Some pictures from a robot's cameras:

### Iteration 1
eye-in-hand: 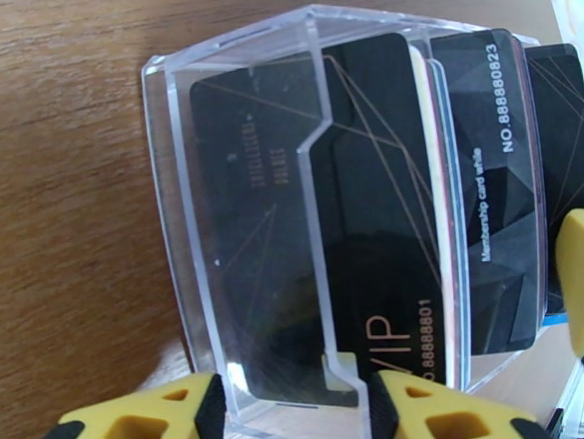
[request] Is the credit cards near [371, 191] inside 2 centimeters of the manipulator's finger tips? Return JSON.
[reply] {"answer": false}

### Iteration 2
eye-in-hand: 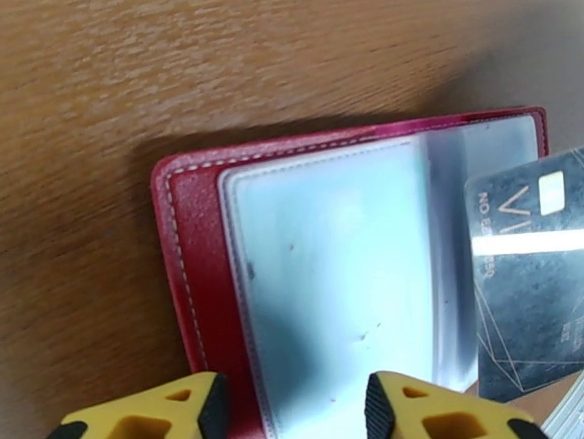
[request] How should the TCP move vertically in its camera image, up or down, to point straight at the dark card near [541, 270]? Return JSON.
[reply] {"answer": "up"}
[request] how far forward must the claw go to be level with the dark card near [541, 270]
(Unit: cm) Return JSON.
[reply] {"answer_cm": 2.4}
